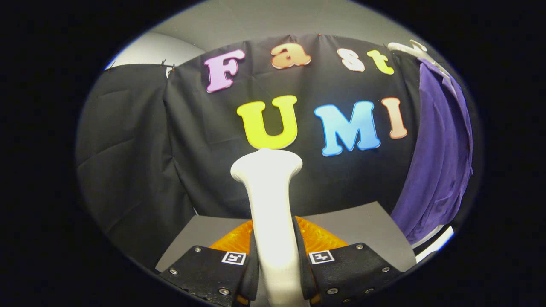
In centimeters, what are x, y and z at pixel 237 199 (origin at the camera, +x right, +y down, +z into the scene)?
(-22.3, 26.3, 74.5)

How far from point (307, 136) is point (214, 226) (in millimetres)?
640

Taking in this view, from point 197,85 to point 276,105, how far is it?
1.675 ft

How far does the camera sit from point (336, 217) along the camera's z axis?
11.55 inches

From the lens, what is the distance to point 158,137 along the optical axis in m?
0.573

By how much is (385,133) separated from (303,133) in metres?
0.513

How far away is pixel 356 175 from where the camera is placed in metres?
0.725

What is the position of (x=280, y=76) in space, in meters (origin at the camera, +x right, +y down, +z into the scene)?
(0.022, -0.539, 0.666)

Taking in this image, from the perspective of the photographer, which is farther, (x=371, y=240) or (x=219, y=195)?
(x=219, y=195)

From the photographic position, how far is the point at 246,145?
730 millimetres

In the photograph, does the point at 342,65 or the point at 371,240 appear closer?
the point at 371,240

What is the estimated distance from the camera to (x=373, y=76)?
21.54 inches

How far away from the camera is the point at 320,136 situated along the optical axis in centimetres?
71.9

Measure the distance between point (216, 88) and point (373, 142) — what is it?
972 millimetres

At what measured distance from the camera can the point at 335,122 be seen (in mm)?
677

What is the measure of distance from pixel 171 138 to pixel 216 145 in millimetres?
310

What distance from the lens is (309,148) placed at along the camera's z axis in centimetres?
74.3

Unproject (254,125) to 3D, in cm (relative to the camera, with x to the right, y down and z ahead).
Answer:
(-11.9, -20.4, 71.5)

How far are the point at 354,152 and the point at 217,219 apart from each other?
0.745 meters

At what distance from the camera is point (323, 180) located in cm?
76.3
